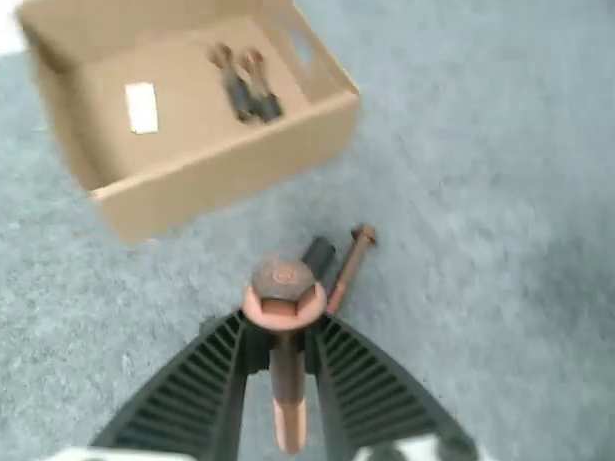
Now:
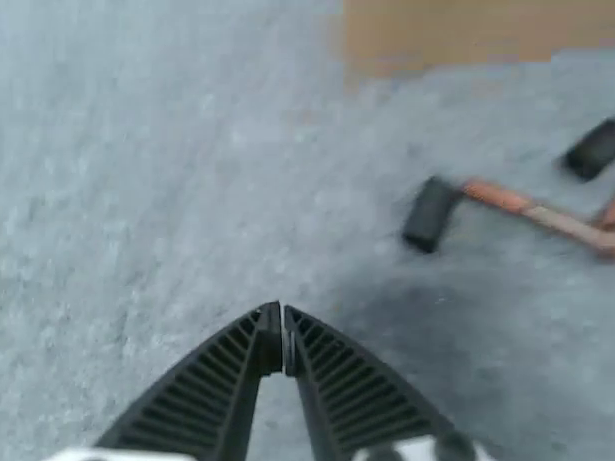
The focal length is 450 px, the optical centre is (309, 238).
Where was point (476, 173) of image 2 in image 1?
[238, 302]
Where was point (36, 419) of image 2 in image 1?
out of view
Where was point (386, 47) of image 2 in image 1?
[147, 226]
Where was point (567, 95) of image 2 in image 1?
[289, 221]
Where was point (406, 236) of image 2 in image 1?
hidden
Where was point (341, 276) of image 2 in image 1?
hidden
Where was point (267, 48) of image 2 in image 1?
[51, 236]
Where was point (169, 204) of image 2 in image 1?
out of view
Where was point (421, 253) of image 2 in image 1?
hidden
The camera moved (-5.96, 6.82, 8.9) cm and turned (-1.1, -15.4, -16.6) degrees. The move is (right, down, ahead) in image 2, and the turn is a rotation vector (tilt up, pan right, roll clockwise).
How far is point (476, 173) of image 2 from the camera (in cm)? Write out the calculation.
Match in image 1: (238, 302)
Lens distortion: small
With the camera's turn undone = (238, 302) rotated by (1.1, 15.4, 16.6) degrees = (344, 287)
Parallax in x = 344 − 476 = -132 px
Pixels from centre = 344 − 309 = 35 px
Depth = (focal length × move right − pixels from centre × move ahead) / parallax = (450 × (-5.96) − 35 × 8.9) / (-132) = (-2682 − 311.5) / (-132) = -2993.5 / (-132) = 22.7 cm
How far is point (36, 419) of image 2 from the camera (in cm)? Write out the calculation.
Match in image 1: out of view, so can't triangulate
Depth by eye ≈ 19.2 cm
